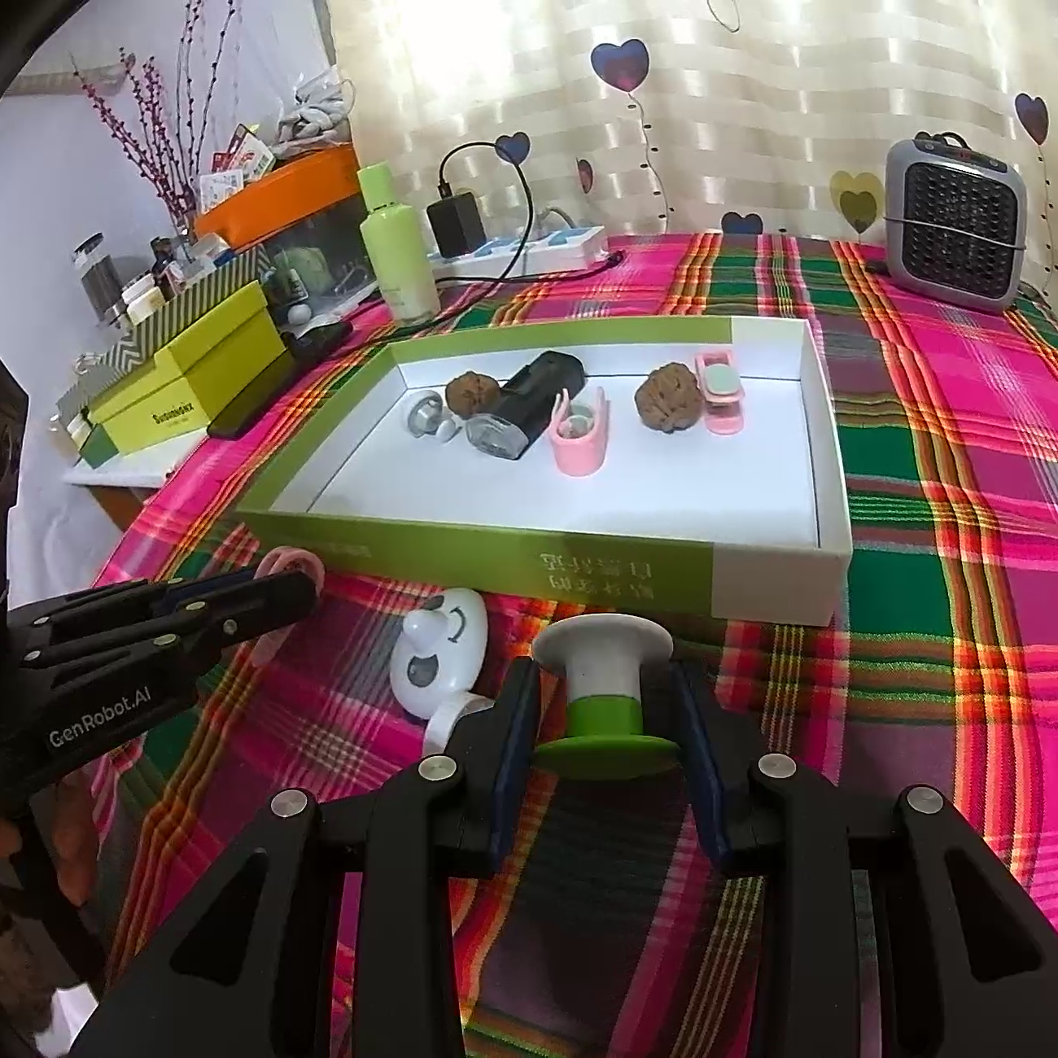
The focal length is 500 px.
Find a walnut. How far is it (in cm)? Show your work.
Location: (669, 402)
Endpoints: (657, 369), (679, 429)
Span in pixels = √((679 − 657)² + (429 − 369)²) = 64 px
Physical span ≈ 2.8 cm
Distance from the camera = focal length × physical span ÷ span in pixels = 500 × 2.8 ÷ 64 = 21.9 cm
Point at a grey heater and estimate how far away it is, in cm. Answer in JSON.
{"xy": [959, 211], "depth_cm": 23.3}
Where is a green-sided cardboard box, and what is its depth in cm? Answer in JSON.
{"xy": [692, 519], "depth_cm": 18.3}
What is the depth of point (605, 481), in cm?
20.5
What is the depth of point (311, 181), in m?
0.40
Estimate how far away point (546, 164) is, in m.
0.47
